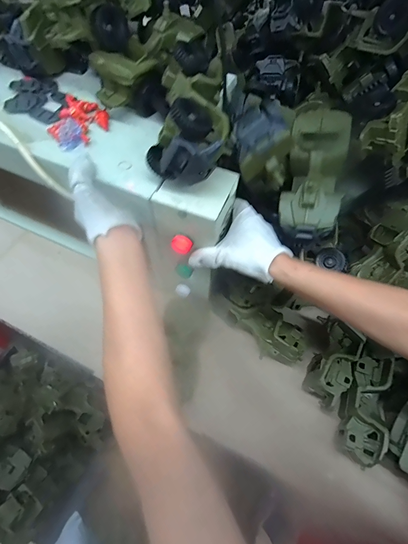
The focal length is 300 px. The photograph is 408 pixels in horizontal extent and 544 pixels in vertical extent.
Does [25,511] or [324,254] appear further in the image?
[25,511]

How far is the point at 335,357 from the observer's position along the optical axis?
19.98 inches

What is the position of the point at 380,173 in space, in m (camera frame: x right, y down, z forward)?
(0.277, -0.155, 0.466)

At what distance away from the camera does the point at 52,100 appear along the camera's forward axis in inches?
17.45

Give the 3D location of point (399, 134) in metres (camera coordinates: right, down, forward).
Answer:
(0.254, -0.179, 0.386)

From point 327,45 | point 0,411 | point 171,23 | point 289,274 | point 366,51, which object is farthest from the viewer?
point 0,411

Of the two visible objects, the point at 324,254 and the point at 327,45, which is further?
the point at 327,45

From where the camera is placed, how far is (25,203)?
687 mm

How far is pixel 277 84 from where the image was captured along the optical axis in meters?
0.52

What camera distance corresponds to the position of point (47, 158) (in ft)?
1.28

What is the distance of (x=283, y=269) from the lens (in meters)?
0.36

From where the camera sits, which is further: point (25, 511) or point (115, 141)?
point (25, 511)

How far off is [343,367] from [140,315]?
36.8 cm

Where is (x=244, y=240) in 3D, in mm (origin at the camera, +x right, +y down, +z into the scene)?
(52, -41, 384)

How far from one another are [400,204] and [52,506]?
1.00 metres

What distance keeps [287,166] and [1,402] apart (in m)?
0.85

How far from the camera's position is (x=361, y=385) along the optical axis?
0.48 meters

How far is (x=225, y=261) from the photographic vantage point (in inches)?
15.61

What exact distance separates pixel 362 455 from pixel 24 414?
0.75 m

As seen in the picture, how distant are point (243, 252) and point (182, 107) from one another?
0.18 metres

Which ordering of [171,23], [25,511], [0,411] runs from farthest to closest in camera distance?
[0,411] > [25,511] > [171,23]

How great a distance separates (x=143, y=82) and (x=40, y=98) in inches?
6.44

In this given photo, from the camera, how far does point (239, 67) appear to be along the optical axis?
600 millimetres
